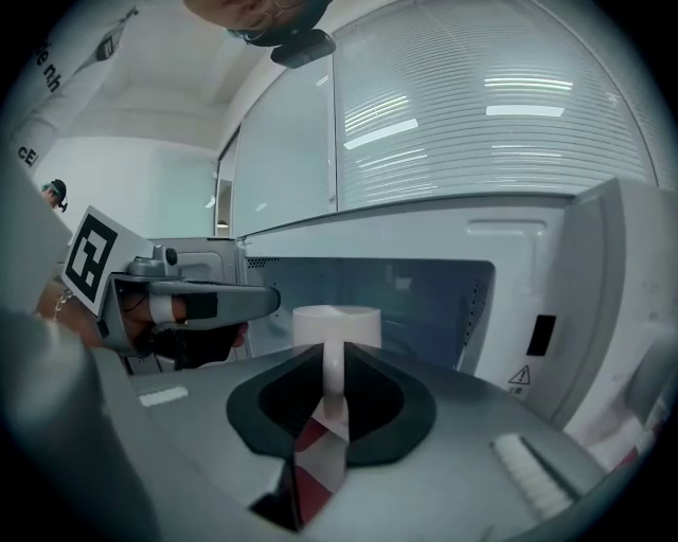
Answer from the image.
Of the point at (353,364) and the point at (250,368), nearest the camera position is the point at (250,368).
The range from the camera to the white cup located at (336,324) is 10.9 centimeters.
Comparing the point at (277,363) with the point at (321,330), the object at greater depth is the point at (321,330).
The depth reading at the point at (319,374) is 9.5 centimeters.
